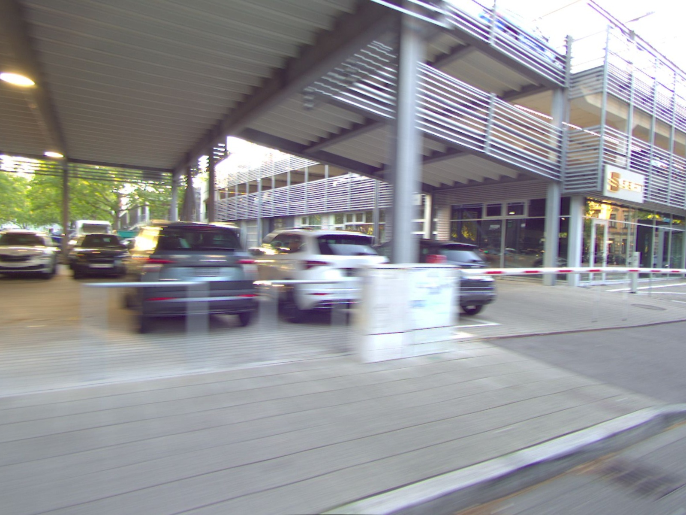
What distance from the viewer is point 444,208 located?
66.0ft

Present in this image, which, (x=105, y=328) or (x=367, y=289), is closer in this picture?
(x=367, y=289)

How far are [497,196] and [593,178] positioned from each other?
3984 mm

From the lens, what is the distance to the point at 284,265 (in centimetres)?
724

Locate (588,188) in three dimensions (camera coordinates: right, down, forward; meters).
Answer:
(9.11, -2.45, 15.78)

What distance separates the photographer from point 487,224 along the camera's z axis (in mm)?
38227

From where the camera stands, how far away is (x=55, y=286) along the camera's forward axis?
1090cm

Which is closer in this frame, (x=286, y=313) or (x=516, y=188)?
(x=286, y=313)

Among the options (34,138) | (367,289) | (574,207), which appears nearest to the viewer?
(367,289)

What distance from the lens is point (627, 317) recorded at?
373 inches

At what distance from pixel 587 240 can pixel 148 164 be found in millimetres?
21634

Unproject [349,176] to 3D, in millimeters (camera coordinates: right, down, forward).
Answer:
(370, -4719, 25662)

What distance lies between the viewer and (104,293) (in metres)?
9.74

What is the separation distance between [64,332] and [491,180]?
15810 mm

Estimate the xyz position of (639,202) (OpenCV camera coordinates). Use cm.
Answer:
(1316, -234, 1889)

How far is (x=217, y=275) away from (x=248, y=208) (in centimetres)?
3322

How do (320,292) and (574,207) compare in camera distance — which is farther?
(574,207)

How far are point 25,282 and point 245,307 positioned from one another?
30.0 feet

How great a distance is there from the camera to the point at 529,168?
14628mm

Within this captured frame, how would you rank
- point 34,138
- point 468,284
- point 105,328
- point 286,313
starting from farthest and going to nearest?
point 34,138
point 468,284
point 286,313
point 105,328

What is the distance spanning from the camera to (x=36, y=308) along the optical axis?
7.49 m

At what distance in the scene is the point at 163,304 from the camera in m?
5.51

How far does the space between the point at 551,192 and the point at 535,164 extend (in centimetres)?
131
